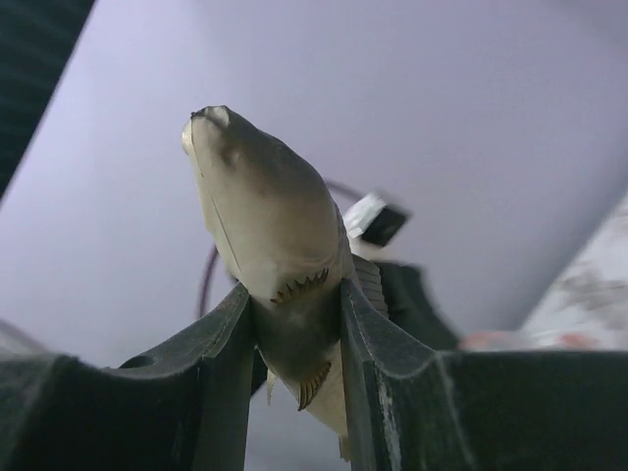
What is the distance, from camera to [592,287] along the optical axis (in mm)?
552

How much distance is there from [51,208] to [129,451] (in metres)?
0.790

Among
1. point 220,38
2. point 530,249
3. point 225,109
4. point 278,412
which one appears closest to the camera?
point 225,109

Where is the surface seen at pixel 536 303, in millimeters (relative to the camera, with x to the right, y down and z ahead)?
(410, 123, 712)

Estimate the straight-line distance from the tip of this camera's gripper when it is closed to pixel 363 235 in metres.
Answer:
0.202

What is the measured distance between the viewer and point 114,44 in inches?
25.32

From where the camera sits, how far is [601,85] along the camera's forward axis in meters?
0.660

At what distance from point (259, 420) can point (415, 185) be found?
55.4 centimetres

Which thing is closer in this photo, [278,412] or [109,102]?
[109,102]

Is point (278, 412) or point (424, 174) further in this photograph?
point (278, 412)

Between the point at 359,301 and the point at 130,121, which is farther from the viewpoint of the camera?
the point at 130,121

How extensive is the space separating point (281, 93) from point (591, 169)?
56.8cm

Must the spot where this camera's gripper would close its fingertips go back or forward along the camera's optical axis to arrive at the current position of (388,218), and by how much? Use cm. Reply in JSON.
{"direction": "forward", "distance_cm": 20.3}

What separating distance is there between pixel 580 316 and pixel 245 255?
1.964 feet

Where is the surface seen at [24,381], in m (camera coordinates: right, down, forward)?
(-0.026, 0.013, 0.034)

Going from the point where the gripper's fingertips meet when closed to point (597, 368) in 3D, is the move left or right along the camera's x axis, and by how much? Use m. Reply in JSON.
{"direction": "right", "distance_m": 0.031}

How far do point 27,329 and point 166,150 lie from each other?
0.445 metres

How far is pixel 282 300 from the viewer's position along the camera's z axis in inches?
4.75

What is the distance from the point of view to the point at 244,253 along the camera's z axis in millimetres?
117

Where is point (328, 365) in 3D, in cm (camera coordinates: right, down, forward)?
(0.4, 4.5, 13.5)

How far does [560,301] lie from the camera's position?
595 mm

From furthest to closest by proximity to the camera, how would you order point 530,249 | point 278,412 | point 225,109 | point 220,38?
point 278,412
point 530,249
point 220,38
point 225,109

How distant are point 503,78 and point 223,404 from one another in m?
0.740

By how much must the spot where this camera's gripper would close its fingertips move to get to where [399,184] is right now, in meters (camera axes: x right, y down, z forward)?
(0.156, -0.114, 0.543)

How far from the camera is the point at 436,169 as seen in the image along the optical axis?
68.7 cm

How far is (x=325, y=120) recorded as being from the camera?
0.676 meters

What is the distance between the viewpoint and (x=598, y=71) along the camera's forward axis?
2.153 ft
